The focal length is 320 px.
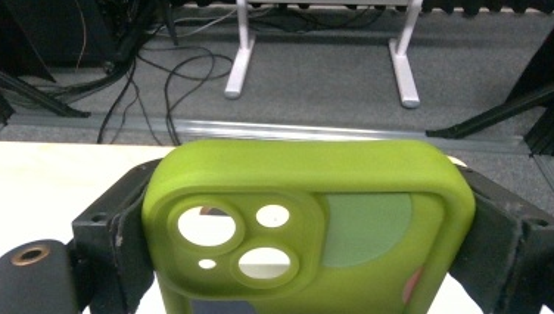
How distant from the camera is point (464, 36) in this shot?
173.9cm

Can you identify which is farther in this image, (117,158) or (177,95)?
(177,95)

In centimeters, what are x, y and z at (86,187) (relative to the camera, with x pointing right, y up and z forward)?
(-19.8, -3.2, 32.2)

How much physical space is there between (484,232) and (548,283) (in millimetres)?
14

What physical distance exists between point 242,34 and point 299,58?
0.991 feet

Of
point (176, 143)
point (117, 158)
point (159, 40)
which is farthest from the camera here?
point (159, 40)

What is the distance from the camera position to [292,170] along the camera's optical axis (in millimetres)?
68

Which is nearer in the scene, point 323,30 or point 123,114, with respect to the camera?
point 123,114

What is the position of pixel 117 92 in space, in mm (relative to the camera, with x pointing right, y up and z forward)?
(-726, 294, 1423)

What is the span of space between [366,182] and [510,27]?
2.26m

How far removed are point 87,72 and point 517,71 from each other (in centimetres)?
202.2

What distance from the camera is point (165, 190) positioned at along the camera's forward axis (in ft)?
0.22

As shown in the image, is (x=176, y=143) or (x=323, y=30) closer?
(x=176, y=143)

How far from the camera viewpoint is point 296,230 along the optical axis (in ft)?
0.24

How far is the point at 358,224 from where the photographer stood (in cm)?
7.5

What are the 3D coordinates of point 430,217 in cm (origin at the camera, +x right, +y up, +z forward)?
(3.5, -1.4, 7.4)

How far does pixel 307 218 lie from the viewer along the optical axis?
2.83 inches

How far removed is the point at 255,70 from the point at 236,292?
152.1 cm

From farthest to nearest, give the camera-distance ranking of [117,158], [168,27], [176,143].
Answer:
[168,27] → [176,143] → [117,158]

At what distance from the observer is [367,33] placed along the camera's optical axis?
68.76 inches

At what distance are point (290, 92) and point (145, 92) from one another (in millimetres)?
658

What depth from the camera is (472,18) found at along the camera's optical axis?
185.9 cm

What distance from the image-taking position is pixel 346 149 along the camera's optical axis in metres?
0.07
